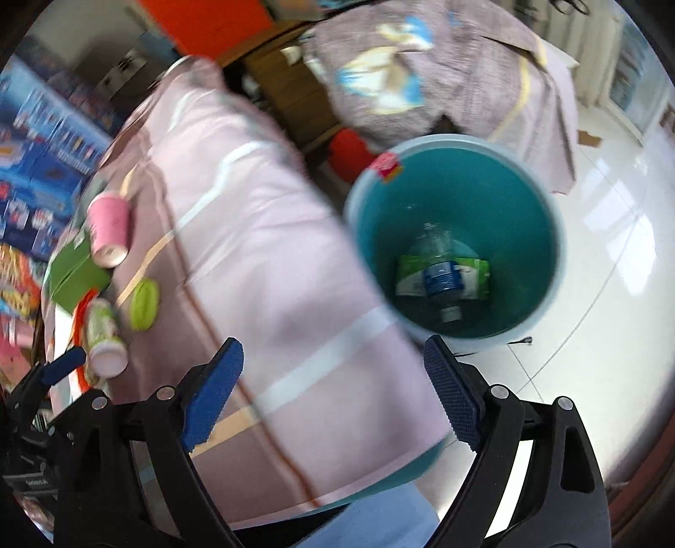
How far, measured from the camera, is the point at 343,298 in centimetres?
16.8

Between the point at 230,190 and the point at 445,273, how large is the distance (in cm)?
31.1

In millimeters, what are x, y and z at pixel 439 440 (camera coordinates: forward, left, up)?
(128, -67, -106)

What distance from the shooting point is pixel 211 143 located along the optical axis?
9.19 inches

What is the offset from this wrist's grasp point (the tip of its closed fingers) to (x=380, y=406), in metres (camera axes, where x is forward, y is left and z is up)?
(0.010, -0.027, -0.044)

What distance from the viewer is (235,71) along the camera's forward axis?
404 mm

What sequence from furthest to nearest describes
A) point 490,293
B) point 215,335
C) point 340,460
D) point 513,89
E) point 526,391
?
point 526,391 → point 490,293 → point 513,89 → point 215,335 → point 340,460

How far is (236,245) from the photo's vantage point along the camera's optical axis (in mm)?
188

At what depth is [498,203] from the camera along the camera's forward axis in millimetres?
284

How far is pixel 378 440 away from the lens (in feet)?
0.43

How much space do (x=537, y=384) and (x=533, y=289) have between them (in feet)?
1.57

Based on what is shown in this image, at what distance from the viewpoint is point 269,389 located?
0.16 m

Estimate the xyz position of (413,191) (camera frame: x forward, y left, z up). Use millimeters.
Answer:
(322, -106, 107)

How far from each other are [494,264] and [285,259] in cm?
35.7

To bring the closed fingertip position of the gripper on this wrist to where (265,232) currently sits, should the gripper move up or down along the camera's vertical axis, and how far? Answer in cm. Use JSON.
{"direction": "up", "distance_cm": 6.5}

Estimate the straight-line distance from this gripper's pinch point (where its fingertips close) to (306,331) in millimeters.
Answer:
37

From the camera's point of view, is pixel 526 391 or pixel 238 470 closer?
pixel 238 470

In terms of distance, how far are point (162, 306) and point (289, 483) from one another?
0.20 meters

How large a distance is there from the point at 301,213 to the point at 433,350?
5.65 inches

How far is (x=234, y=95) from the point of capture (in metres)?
0.28

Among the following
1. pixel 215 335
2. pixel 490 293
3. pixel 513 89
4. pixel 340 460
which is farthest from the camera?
pixel 490 293

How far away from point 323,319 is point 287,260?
1.86 inches

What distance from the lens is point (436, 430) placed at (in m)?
0.13

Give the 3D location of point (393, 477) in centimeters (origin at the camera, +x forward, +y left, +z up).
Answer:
(12.8, -4.0, -13.6)

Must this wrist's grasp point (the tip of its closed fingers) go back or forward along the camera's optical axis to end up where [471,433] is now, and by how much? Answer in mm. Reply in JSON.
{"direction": "back", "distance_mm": 70}

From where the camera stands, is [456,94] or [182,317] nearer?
[182,317]

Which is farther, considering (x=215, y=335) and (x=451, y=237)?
(x=451, y=237)
